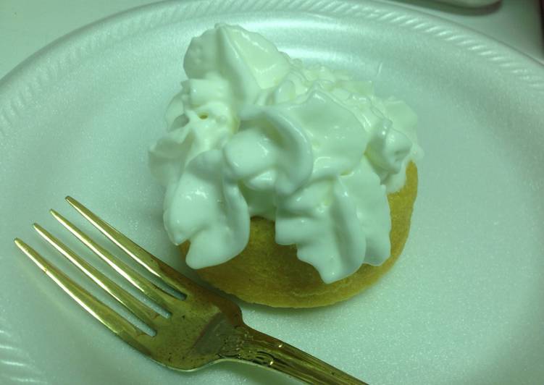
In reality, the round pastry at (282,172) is 7.2 centimetres wide.
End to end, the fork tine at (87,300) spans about 5.2 centimetres.
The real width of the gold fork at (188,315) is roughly 2.5 centimetres.
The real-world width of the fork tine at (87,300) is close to 0.5 centimetres.
